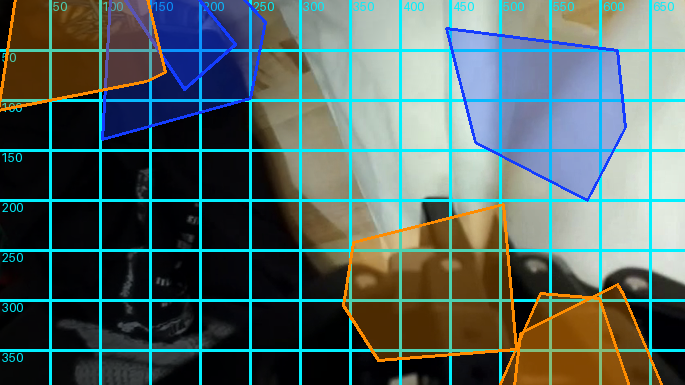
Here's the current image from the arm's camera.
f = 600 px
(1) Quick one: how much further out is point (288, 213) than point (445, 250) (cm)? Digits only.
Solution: 33.6
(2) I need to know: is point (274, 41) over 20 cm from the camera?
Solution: Yes.
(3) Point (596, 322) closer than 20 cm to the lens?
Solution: Yes.
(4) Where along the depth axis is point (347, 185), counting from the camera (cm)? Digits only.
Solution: 44.3
